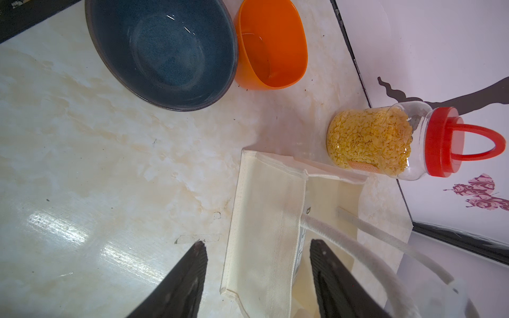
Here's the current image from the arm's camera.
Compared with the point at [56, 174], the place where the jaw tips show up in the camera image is lower.
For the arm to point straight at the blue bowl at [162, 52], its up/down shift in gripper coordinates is 0.093 m up.
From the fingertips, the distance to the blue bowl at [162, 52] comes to 0.247 m.
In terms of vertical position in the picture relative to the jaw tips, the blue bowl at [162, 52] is further up.
